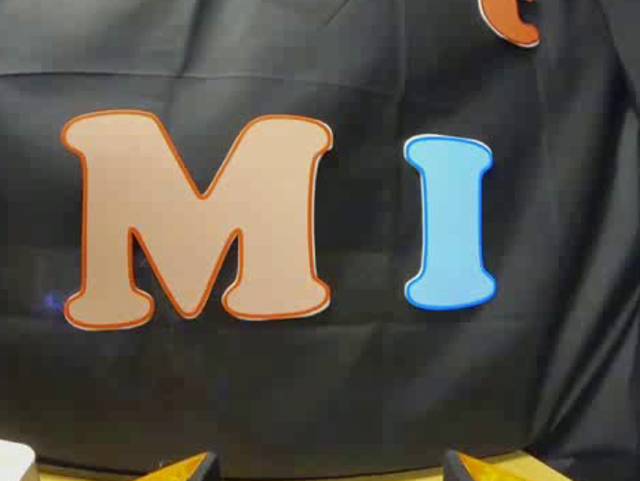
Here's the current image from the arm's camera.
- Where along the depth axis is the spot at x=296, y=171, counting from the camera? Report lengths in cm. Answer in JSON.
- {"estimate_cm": 58.2}
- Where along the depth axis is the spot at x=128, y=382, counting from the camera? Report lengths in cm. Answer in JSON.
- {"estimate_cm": 53.4}
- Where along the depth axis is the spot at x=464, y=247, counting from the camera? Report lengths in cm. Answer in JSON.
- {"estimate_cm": 66.3}
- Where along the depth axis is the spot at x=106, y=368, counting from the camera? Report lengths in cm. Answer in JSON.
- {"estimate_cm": 52.4}
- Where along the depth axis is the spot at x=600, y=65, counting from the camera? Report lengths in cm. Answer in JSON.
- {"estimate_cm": 71.0}
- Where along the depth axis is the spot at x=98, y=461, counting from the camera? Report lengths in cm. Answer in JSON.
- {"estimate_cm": 54.4}
